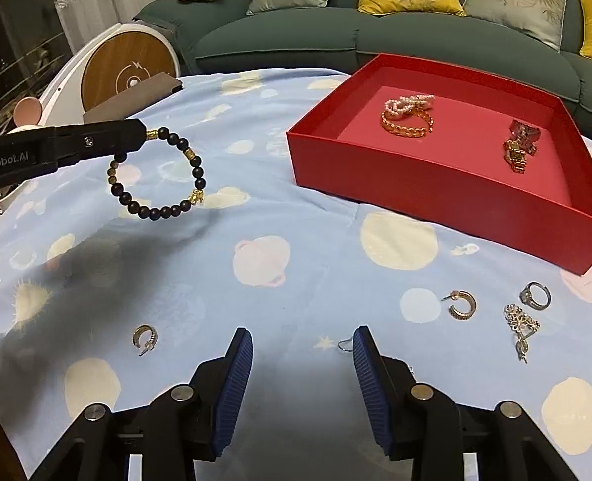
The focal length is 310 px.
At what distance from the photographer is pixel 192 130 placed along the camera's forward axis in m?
0.33

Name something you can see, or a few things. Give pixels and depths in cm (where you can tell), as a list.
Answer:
- silver pendant (522,330): 13.6 cm
- gold hoop (462,305)
- tray (450,190): 17.1 cm
- silver earring (345,345): 15.5 cm
- bracelet (161,180)
- hoop earring (145,337)

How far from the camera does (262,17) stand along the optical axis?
1.01m

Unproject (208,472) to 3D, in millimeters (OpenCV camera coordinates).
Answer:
(-45, 115, 116)

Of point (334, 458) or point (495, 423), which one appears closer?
point (495, 423)

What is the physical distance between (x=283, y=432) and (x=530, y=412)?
0.13 metres

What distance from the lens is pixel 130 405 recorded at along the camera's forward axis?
0.14 m

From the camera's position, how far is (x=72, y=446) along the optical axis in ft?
0.16

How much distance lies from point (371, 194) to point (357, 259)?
51mm

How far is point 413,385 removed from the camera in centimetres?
7.6

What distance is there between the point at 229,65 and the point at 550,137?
1.12m

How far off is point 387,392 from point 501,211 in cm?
14.5

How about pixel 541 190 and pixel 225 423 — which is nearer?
pixel 225 423

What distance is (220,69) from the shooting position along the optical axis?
1.09 meters

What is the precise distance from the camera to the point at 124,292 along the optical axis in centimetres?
20.1

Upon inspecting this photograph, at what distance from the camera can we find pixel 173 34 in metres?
1.02

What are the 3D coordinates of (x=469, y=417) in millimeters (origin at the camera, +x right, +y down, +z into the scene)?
(50, 50, 66)

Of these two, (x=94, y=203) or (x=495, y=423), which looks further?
(x=94, y=203)
